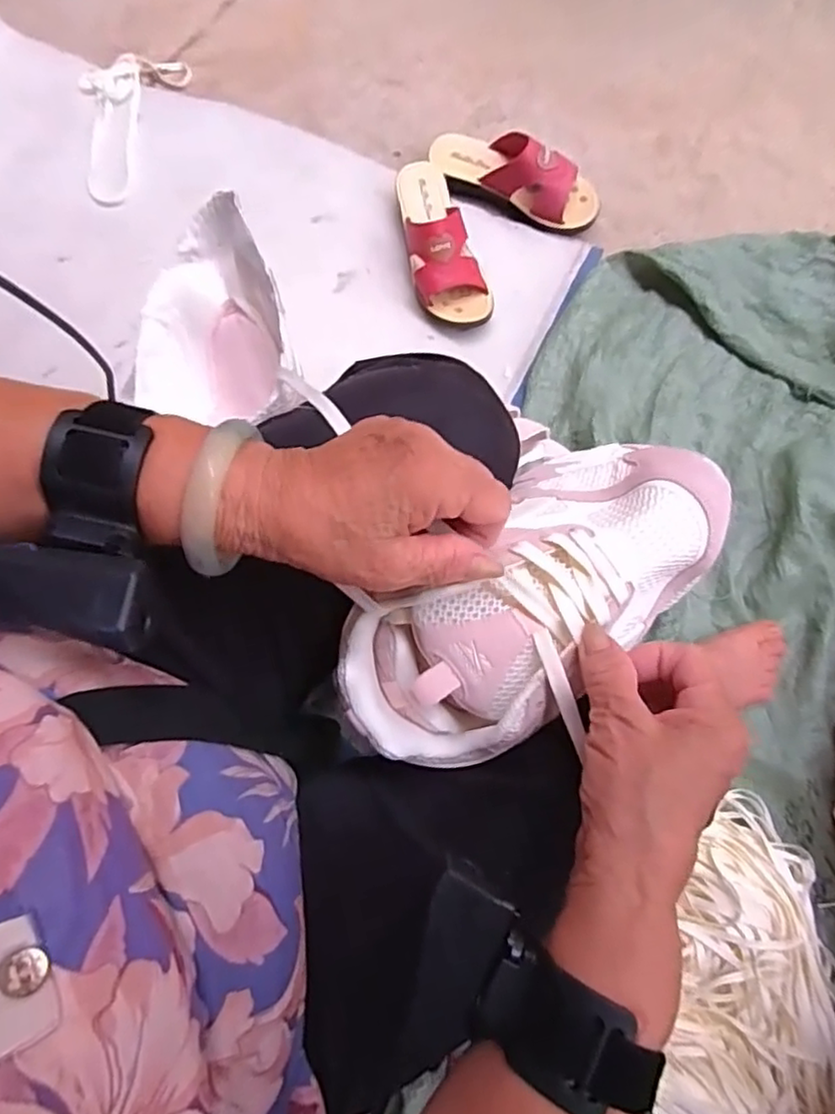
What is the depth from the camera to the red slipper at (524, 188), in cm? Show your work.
Opposite edges: (438, 137), (597, 217)
Real size parallel to the image plane: about 23.0 cm
Apparent size = sqrt((597 - 438)^2 + (217 - 137)^2) = 178 px
Focal length: about 660 px
Distance = focal length * real size / apparent size = 660 * 23.0 / 178 = 85.3 cm
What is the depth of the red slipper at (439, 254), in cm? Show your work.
Opposite edges: (406, 165), (467, 326)
Real size parallel to the image plane: about 21.8 cm
Apparent size = sqrt((467 - 406)^2 + (326 - 165)^2) = 172 px
Distance = focal length * real size / apparent size = 660 * 21.8 / 172 = 83.7 cm
